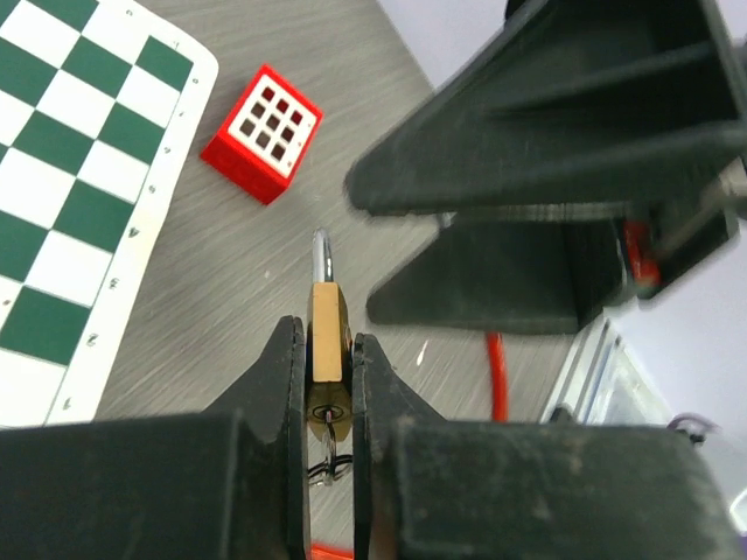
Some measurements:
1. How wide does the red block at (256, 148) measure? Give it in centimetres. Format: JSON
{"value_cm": 6.3}
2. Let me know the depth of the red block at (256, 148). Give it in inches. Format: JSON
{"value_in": 14.6}
